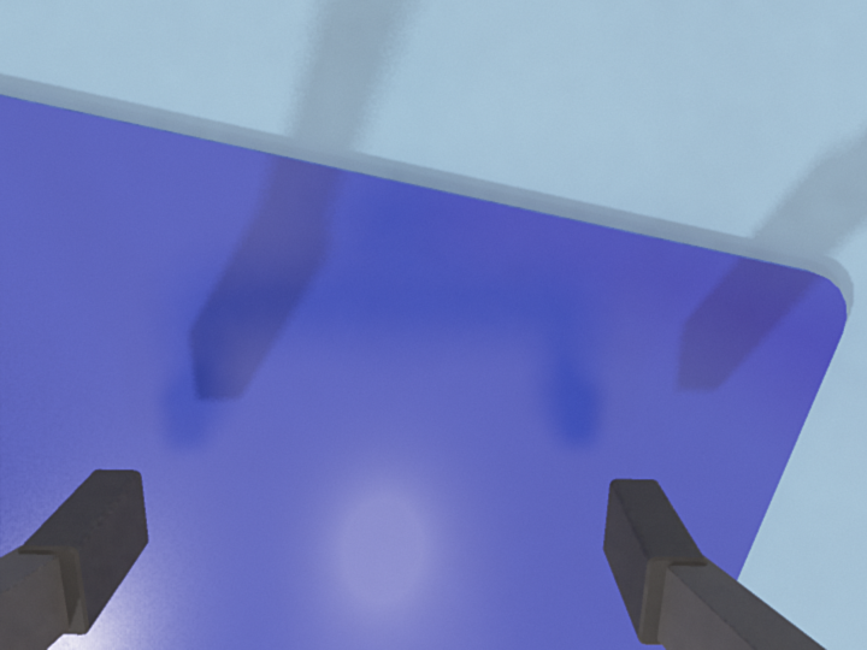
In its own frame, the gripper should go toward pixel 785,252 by 8.6 cm to the right and 4.8 cm up.
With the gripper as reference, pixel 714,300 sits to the right.
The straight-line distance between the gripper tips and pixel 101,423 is 6.5 cm.
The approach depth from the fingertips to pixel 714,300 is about 2.1 cm.
